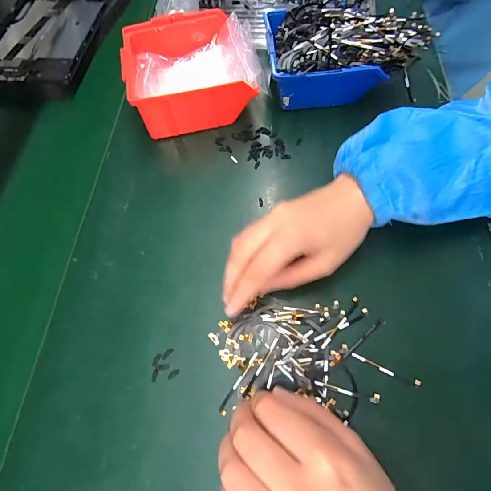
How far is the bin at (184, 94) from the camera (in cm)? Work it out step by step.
Endpoints: (121, 74), (259, 74)
Real span ~ 16.3 cm
Apparent span = 259 - 121 = 138 px
Focal length ~ 320 px
Distance from the camera = focal length * real span / apparent span = 320 * 16.3 / 138 = 37.8 cm
